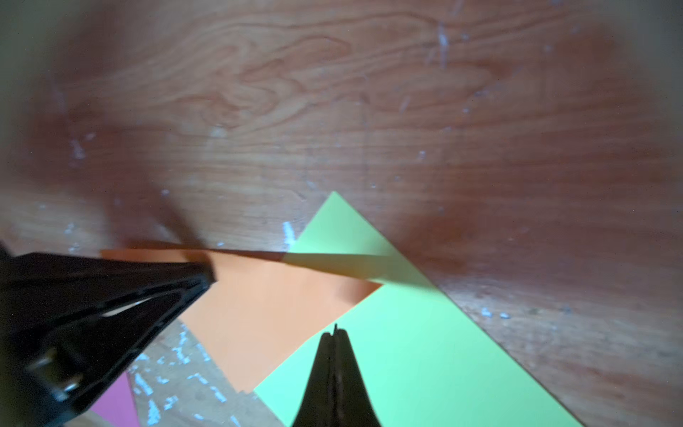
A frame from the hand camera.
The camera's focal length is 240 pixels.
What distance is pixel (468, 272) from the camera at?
About 10.0 centimeters.
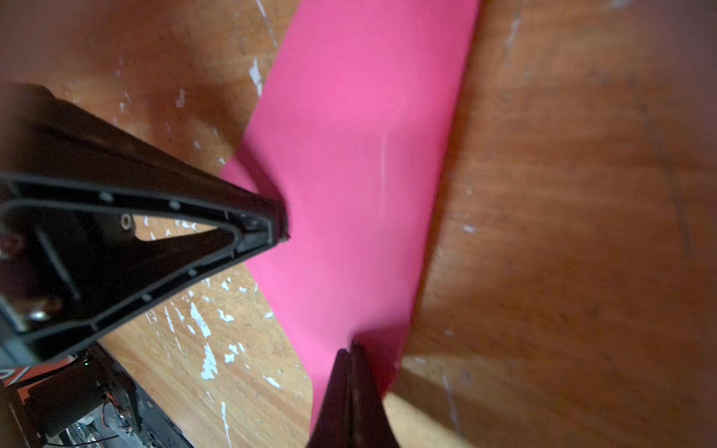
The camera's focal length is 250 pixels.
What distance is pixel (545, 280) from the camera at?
About 6.0 centimeters.
